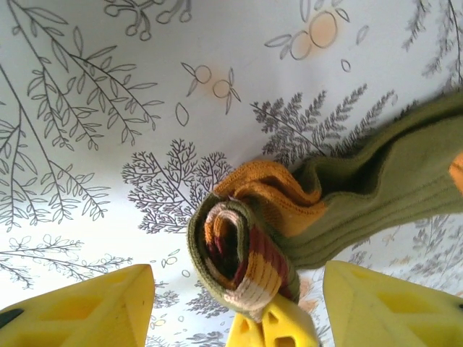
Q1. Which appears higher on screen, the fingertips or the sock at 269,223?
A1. the sock at 269,223

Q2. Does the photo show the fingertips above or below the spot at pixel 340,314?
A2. above

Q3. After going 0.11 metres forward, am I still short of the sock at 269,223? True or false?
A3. false

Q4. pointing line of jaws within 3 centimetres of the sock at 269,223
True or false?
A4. true

